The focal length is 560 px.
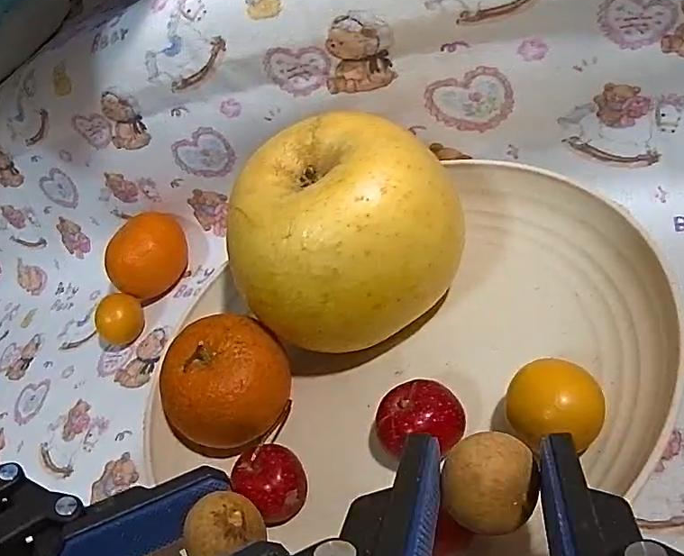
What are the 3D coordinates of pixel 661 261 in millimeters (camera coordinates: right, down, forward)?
(103, -6, 158)

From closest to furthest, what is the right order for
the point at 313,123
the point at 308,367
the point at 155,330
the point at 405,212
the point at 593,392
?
the point at 593,392
the point at 405,212
the point at 313,123
the point at 308,367
the point at 155,330

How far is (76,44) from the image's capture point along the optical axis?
0.249 m

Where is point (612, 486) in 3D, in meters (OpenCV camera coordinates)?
(0.069, 0.056, 0.126)

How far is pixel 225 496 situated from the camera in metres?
0.139

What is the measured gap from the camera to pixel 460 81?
206mm

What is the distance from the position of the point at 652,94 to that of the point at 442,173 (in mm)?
93

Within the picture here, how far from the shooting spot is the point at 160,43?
0.224 metres

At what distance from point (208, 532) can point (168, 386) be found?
0.237ft

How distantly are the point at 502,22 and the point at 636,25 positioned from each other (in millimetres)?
49

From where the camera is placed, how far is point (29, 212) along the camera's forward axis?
0.356 metres

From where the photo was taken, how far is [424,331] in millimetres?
206

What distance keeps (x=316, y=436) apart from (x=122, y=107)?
188 mm

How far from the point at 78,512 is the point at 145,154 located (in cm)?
19.7

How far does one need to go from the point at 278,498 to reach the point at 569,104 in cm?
18.1

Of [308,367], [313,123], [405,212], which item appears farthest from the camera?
[308,367]

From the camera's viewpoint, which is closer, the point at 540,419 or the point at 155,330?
the point at 540,419

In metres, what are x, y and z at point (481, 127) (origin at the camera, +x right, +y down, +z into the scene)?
(0.057, -0.064, 0.222)

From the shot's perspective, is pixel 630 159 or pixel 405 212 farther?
pixel 630 159

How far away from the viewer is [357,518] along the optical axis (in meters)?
0.095

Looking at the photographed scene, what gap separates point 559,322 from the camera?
0.186 metres

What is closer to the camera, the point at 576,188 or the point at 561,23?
the point at 561,23

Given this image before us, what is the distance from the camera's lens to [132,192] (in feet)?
1.006
